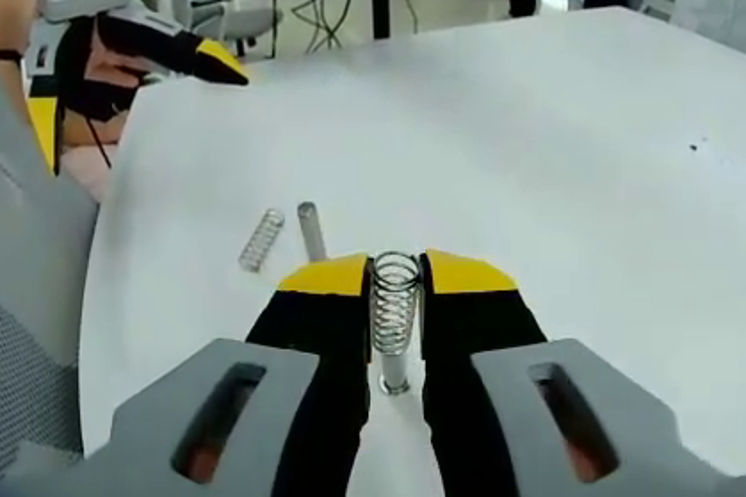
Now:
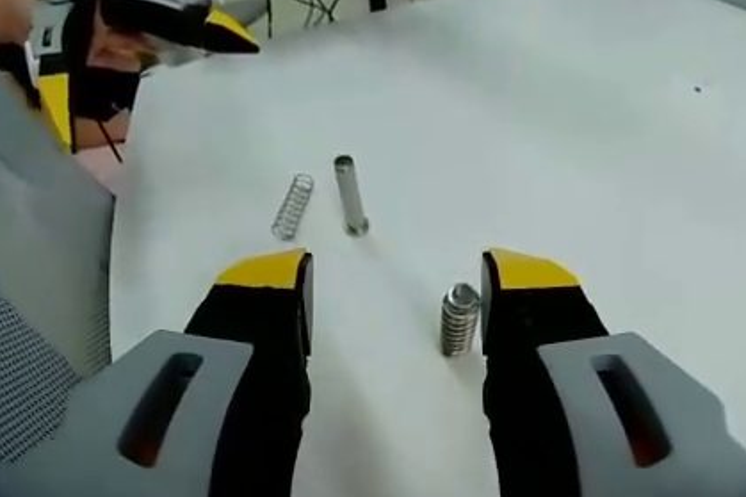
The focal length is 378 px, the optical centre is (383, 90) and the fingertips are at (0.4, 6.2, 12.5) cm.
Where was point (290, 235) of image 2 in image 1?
[255, 267]
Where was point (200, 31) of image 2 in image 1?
[192, 58]
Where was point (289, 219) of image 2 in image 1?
[256, 252]
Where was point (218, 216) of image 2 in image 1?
[192, 238]
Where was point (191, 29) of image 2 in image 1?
[183, 56]
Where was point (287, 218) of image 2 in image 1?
[254, 250]
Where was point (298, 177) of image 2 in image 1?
[269, 211]
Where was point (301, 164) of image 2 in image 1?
[274, 200]
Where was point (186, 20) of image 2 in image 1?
[178, 47]
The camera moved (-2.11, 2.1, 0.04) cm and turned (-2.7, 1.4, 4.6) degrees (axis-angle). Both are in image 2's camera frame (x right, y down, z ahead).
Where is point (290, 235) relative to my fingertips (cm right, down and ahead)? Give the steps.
Match in image 1: (255, 267)
Lens distortion: too large to triangulate
Estimated depth ≈ 23.5 cm
Right of the camera ≈ -6.3 cm
Down from the camera ≈ 9.8 cm
From the fingertips = (right, down, depth) - fingertips = (-6.3, 9.8, 23.5) - (0.4, 6.2, 12.5) = (-6.7, 3.6, 11.0) cm
Between the fingers? no
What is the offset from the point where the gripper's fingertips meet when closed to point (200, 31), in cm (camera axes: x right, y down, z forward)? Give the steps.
Match in image 1: (192, 58)
Lens distortion: too large to triangulate
Estimated depth ≈ 23.8 cm
Right of the camera ≈ -12.7 cm
Down from the camera ≈ -4.1 cm
From the fingertips = (right, down, depth) - fingertips = (-12.7, -4.1, 23.8) - (0.4, 6.2, 12.5) = (-13.1, -10.3, 11.3) cm
Between the fingers? no
